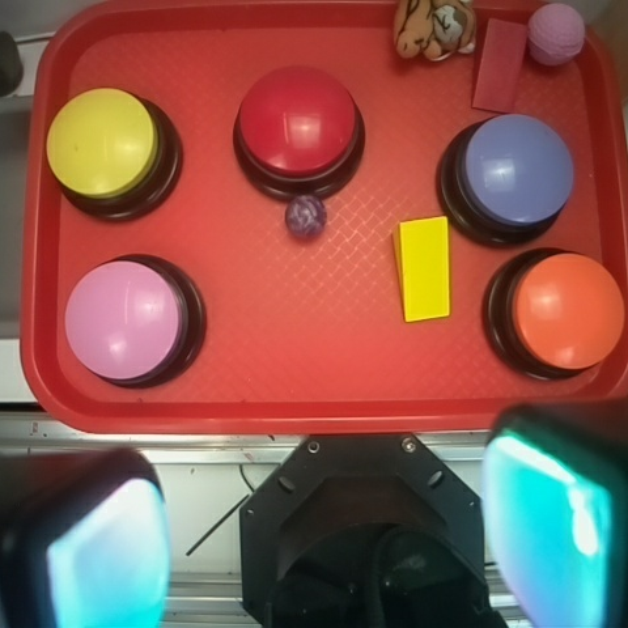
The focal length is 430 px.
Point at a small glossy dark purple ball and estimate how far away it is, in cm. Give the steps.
Position in the image: (304, 216)
Endpoints: (306, 195), (306, 240)
Size in pixels = 240 - 195 = 45 px
Physical size: about 2.7 cm
Distance = focal length * physical size / size in pixels = 430 * 2.7 / 45 = 25.8 cm
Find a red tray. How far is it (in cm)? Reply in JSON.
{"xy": [323, 414], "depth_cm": 26.9}
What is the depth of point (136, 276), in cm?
25.3
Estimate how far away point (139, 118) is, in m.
0.259
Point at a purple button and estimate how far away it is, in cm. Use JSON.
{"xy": [517, 168], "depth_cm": 25.3}
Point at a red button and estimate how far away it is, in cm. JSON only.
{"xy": [298, 121], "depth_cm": 25.2}
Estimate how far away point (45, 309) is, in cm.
27.5
